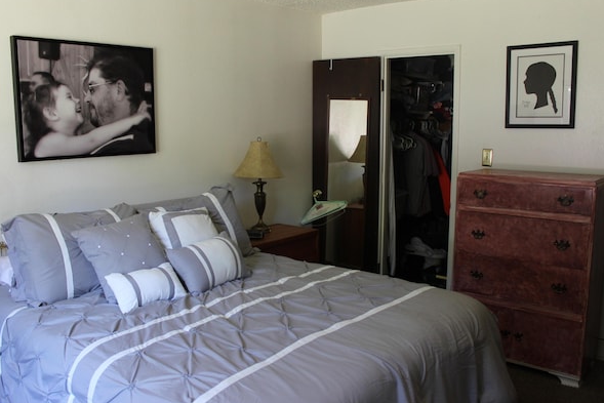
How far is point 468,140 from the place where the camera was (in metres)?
4.13

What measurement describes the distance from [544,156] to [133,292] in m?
2.74

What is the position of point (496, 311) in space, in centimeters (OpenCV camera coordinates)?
(119, 67, 357)

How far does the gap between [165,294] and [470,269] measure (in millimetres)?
1959

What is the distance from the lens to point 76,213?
285 cm

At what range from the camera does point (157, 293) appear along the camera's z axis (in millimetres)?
2585

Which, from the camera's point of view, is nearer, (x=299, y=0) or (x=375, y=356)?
(x=375, y=356)

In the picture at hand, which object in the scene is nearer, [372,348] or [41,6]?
[372,348]

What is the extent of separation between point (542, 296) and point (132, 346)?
2407mm

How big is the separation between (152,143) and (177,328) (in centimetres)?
159

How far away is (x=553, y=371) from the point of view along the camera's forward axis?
11.2 ft

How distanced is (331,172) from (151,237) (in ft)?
7.29

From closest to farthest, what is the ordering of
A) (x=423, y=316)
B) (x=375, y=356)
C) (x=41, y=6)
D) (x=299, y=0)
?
(x=375, y=356), (x=423, y=316), (x=41, y=6), (x=299, y=0)

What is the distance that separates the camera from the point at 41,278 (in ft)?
8.41

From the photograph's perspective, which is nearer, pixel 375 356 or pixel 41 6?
pixel 375 356

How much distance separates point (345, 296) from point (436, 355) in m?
0.55

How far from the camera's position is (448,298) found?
8.72ft

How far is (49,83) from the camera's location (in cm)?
303

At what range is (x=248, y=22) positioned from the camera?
4155 mm

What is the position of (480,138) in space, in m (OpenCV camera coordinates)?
(1.25, -0.44, 4.08)

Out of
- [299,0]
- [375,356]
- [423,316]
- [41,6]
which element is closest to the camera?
[375,356]

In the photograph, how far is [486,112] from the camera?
159 inches

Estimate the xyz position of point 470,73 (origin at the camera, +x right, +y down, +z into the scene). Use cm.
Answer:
(118, -90, 408)
